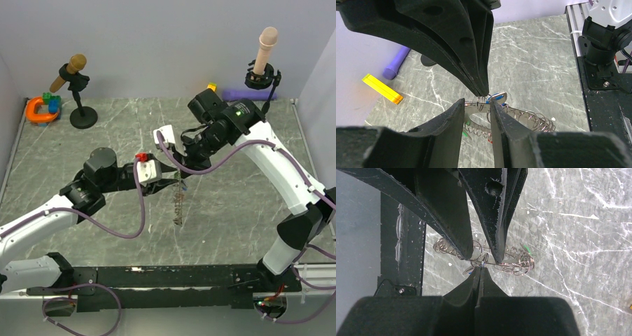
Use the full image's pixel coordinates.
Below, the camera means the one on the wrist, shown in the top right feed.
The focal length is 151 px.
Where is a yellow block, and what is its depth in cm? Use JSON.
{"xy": [383, 89], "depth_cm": 52.2}
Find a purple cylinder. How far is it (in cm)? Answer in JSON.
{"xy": [395, 65], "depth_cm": 64.4}
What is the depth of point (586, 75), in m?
0.404
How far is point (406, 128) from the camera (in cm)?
47.4
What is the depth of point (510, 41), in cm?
56.8
